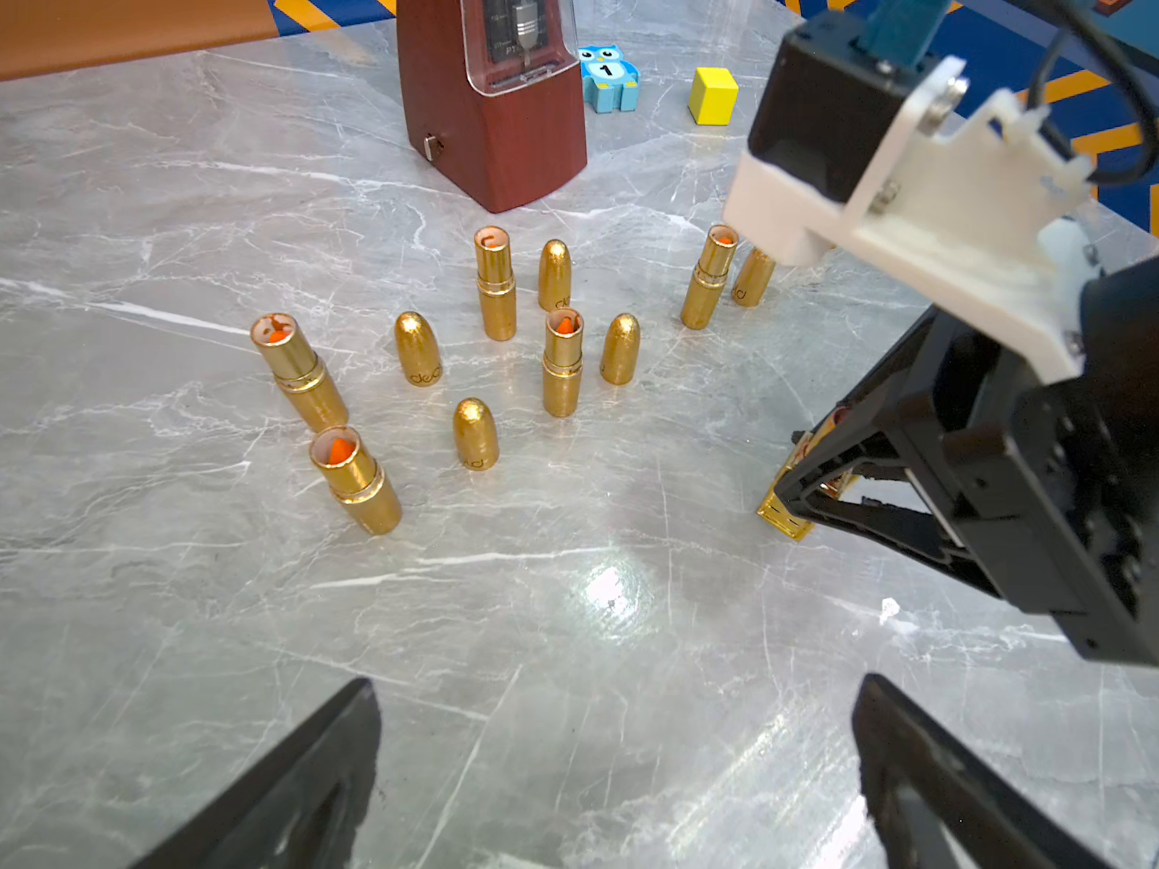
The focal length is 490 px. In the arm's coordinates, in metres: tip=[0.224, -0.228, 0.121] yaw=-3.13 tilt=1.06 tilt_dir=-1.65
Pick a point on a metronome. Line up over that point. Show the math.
Metronome: pixel (496, 151)
Going straight down, the gripper lands at: (577, 735)
Error right in the picture: about -0.065 m
Error up in the picture: about 0.286 m
Picture right, in the arm's axes = (cos(yaw), sin(yaw)) = (cos(-3.13), sin(-3.13)) = (-1.000, -0.012)
Picture up, in the arm's axes = (-sin(yaw), cos(yaw)) = (0.012, -1.000)
Move = error right * picture right + error up * picture up = -0.065 * (-1.000, -0.012) + 0.286 * (0.012, -1.000) = (0.068, -0.285) m
New position = tip + move = (0.224, -0.228) + (0.068, -0.285) = (0.292, -0.513) m
Distance to move = sqrt(0.068^2 + (-0.285)^2) = 0.293 m
Lined up to begin with (within 0.02 m)? 0.293 >= 0.02, so no
